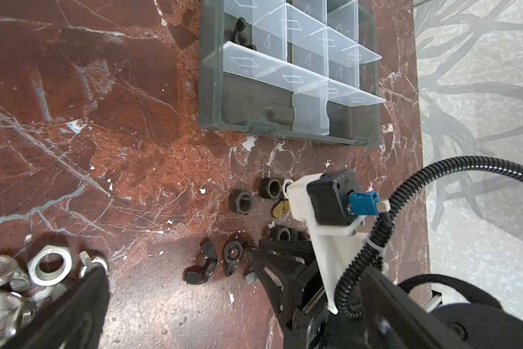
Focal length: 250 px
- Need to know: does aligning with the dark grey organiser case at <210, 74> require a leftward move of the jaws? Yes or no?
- yes
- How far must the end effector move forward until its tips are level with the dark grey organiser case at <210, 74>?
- around 0.169 meters
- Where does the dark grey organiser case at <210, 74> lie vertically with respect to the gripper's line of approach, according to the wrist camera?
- up: 0.036 meters
